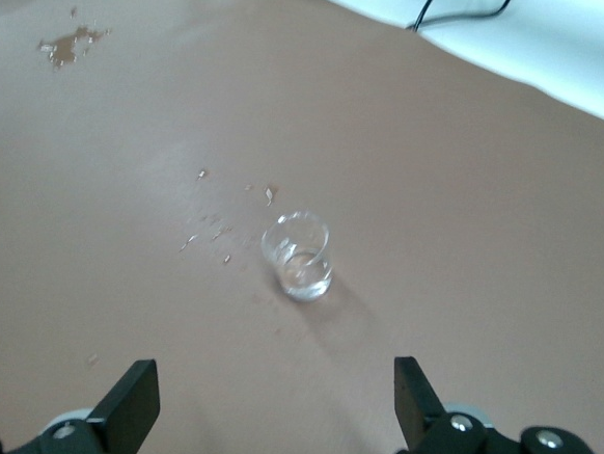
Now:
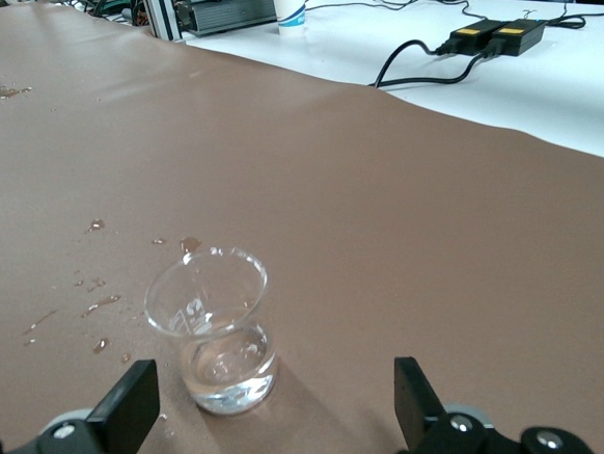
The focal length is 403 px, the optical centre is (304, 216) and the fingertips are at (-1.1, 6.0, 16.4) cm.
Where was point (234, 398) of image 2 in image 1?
[308, 293]
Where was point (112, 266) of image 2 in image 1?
[222, 206]
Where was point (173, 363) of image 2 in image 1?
[273, 271]
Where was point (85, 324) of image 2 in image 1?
[214, 246]
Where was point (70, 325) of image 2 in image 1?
[205, 247]
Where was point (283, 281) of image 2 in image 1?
[338, 225]
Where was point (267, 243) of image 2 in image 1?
[326, 194]
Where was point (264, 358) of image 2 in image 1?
[325, 271]
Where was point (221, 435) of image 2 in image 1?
[302, 312]
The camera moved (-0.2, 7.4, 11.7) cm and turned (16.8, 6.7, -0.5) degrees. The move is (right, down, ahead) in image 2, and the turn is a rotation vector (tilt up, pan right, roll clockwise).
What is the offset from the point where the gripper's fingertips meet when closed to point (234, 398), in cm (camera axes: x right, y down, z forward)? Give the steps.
In image 1: (308, 293)
Lens distortion: small, but the shift is too small to rely on once the turn is undone
Depth by eye: about 18.3 cm
Right of the camera = (x - centre x) * depth / focal length = (234 - 304) * 18.3 / 403 = -3.2 cm
Down from the camera = (y - centre y) * depth / focal length = (398 - 216) * 18.3 / 403 = 8.3 cm
Offset = (right, down, depth) - fingertips = (-3.2, 8.3, 18.3) - (-1.1, 6.0, 16.4) = (-2.1, 2.3, 1.9) cm
Is that point where the fingertips would close? no
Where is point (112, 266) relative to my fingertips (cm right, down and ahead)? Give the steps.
In image 1: (222, 206)
Lens distortion: small
With the camera's turn undone = (222, 206) rotated by (-16.8, -6.7, 0.5) degrees = (167, 328)
Disparity in y = 328 - 266 = 62 px
Pixels from centre = 328 - 216 = 112 px
Depth = (focal length * move down - pixels from centre * move ahead) / disparity = (403 * 7.4 - 112 * 11.7) / 62 = (2982.2 - 1310.4) / 62 = 1671.8 / 62 = 27.0 cm
Right of the camera = (x - centre x) * depth / focal length = (112 - 304) * 27.0 / 403 = -12.9 cm
Down from the camera = (y - centre y) * depth / focal length = (266 - 216) * 27.0 / 403 = 3.3 cm
Offset = (right, down, depth) - fingertips = (-12.9, 3.3, 27.0) - (-1.1, 6.0, 16.4) = (-11.8, -2.7, 10.6) cm
Is that point where the fingertips would close? no
